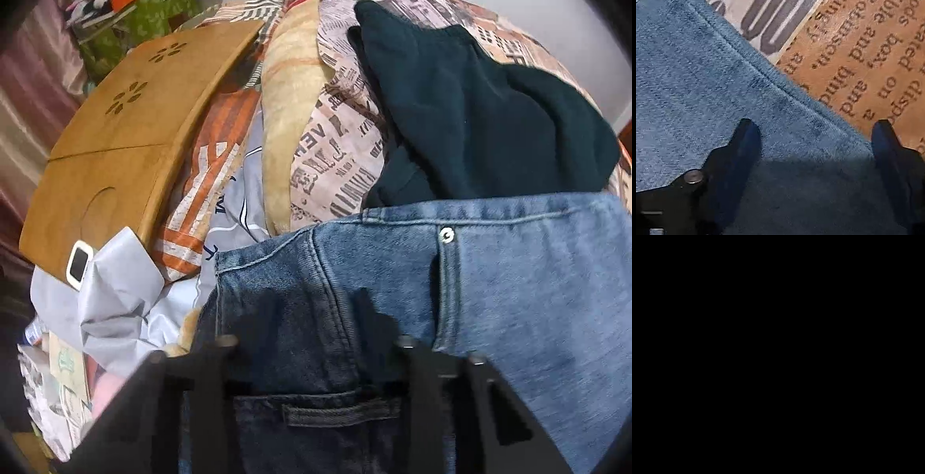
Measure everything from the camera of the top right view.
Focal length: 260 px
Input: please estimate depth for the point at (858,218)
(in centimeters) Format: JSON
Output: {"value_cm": 10.9}
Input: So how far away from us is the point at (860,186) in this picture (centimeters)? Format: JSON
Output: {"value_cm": 11.1}
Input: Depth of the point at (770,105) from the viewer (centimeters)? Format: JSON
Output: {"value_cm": 12.0}
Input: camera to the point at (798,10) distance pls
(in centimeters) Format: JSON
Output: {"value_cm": 12.0}
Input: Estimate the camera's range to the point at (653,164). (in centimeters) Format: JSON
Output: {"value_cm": 11.4}
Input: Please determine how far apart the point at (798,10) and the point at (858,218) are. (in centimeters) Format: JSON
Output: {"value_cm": 10.3}
